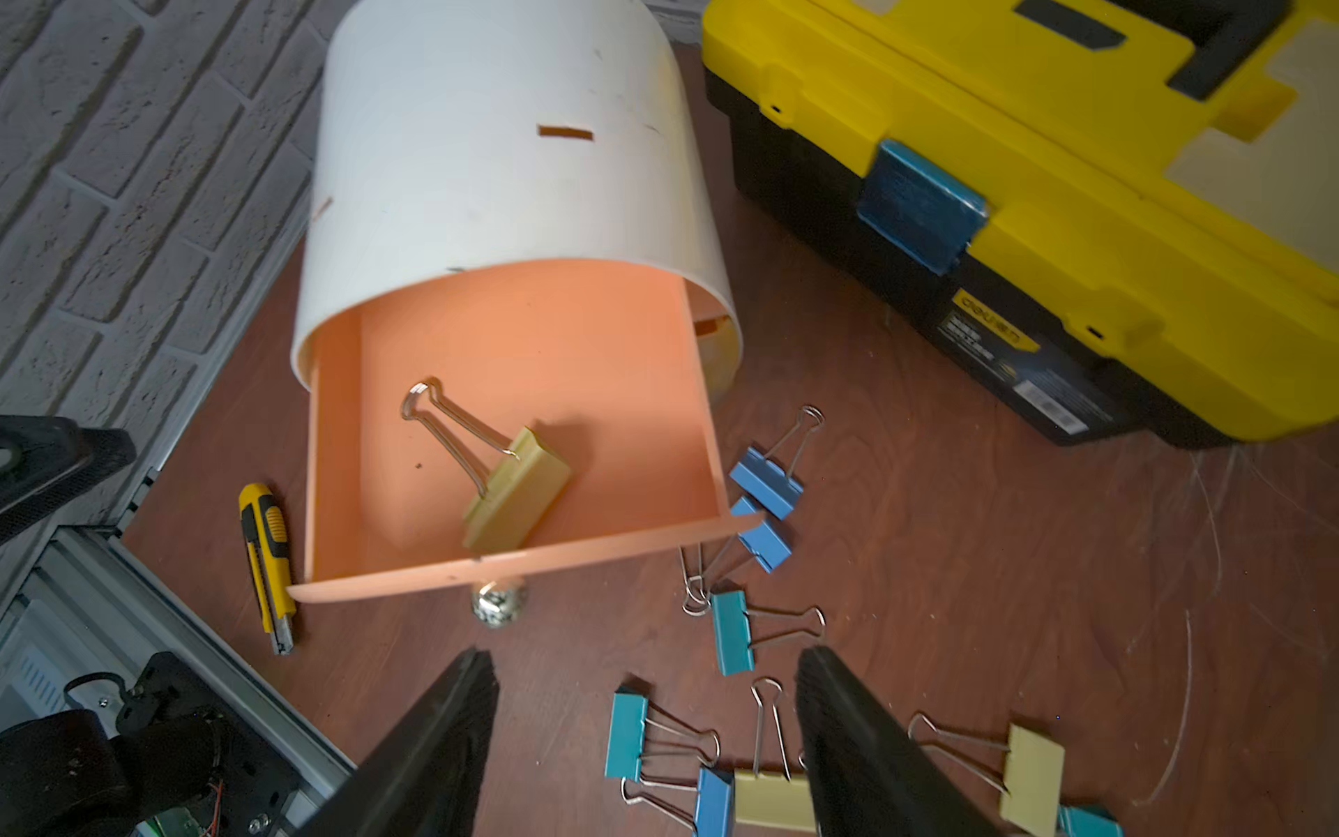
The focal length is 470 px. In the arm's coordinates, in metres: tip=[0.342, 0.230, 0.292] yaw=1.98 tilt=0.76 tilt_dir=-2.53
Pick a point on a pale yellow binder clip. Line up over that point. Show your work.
Pale yellow binder clip: at (523, 486)
Where the gripper would land: (719, 587)
Error right in the image ≈ -0.074 m
Error up in the image ≈ 0.048 m
Image right, in the arm's axes = (cos(yaw), sin(yaw)) = (cos(1.98), sin(1.98)) = (-0.398, 0.917)
Image up, in the arm's axes = (-sin(yaw), cos(yaw)) = (-0.917, -0.398)
Move = error right × image right + error up × image up = -0.074 × (-0.398, 0.917) + 0.048 × (-0.917, -0.398) = (-0.015, -0.087) m
Goal = tip + move = (0.342, 0.230) + (-0.015, -0.087) = (0.327, 0.143) m
Distance to move = √((-0.015)² + (-0.087)²) = 0.088 m
Already lined up (within 0.02 m)? 0.088 ≥ 0.02, so no
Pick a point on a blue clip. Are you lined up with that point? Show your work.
Blue clip: at (769, 483)
Where the gripper would land: (719, 587)
Error right in the image ≈ 0.042 m
Error up in the image ≈ 0.071 m
Image right, in the arm's axes = (cos(yaw), sin(yaw)) = (cos(1.98), sin(1.98)) = (-0.398, 0.917)
Image up, in the arm's axes = (-sin(yaw), cos(yaw)) = (-0.917, -0.398)
Move = error right × image right + error up × image up = 0.042 × (-0.398, 0.917) + 0.071 × (-0.917, -0.398) = (-0.082, 0.010) m
Goal = tip + move = (0.342, 0.230) + (-0.082, 0.010) = (0.260, 0.240) m
Distance to move = √((-0.082)² + 0.010²) = 0.083 m
Lined up (within 0.02 m)? 0.083 ≥ 0.02, so no
